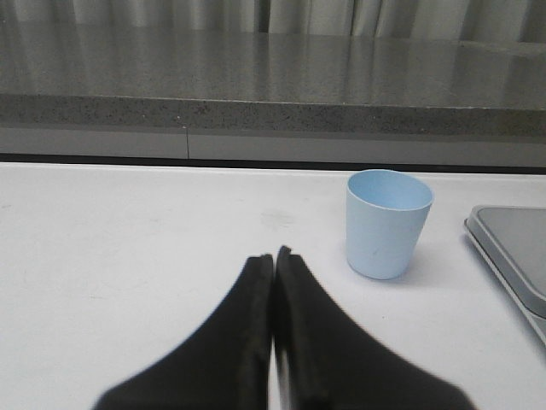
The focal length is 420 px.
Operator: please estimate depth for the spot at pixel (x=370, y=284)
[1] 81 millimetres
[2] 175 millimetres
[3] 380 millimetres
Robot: [3] 380 millimetres
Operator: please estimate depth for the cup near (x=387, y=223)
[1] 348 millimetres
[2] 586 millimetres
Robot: [1] 348 millimetres
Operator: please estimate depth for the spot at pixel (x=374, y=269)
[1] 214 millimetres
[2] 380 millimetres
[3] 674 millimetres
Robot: [2] 380 millimetres
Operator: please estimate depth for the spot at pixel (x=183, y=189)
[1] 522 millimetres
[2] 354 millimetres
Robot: [1] 522 millimetres
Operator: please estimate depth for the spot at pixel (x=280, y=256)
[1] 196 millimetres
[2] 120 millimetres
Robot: [2] 120 millimetres
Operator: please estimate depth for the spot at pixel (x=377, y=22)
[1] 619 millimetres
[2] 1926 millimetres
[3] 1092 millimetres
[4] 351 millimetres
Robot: [3] 1092 millimetres
